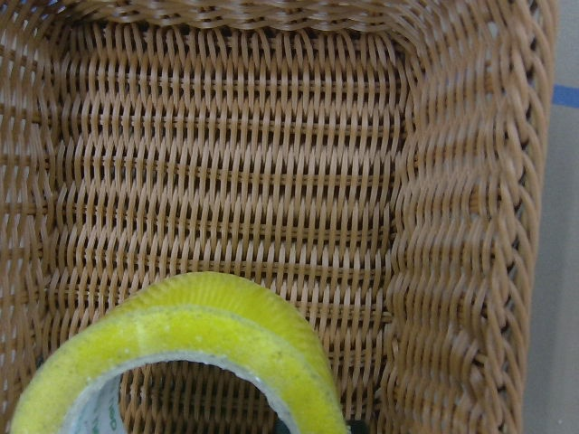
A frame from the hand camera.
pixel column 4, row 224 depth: 192mm
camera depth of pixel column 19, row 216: 198mm
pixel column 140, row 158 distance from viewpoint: 206mm
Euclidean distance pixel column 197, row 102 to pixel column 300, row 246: 87mm
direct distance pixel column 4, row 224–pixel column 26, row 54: 80mm
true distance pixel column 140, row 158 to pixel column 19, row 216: 62mm
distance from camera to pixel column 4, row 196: 191mm
